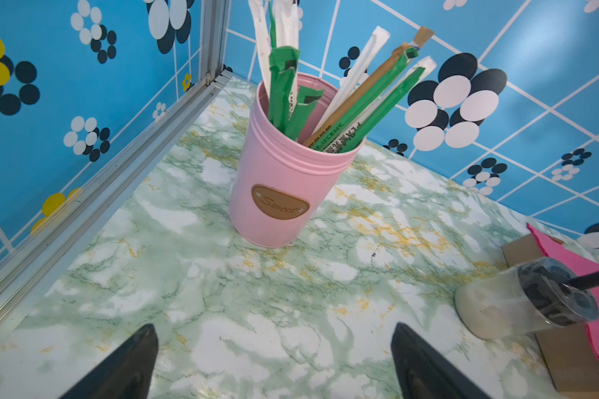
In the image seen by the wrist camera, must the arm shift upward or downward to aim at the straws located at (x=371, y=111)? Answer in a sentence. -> Pointing the TCP at the straws located at (x=371, y=111) means moving it in the image up.
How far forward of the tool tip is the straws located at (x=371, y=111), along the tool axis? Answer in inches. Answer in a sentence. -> The remaining forward travel before the fingers are even with the straws located at (x=371, y=111) is 6.0 inches.
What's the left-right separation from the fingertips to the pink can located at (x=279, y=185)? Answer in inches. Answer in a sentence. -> The horizontal offset in the image from the tool tip to the pink can located at (x=279, y=185) is 0.3 inches to the right.
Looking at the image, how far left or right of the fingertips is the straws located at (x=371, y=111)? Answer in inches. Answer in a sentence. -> To be in line with the straws located at (x=371, y=111), the fingertips should slide 3.4 inches to the right.
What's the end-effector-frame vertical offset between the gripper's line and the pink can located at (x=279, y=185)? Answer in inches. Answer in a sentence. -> In the gripper's frame, the pink can located at (x=279, y=185) sits relative to its pointing line, up or down, at 0.1 inches up.
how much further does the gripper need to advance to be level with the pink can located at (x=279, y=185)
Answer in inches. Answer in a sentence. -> Projected onto the approach axis, the distance from the fingertips to the pink can located at (x=279, y=185) comes to 5.2 inches.
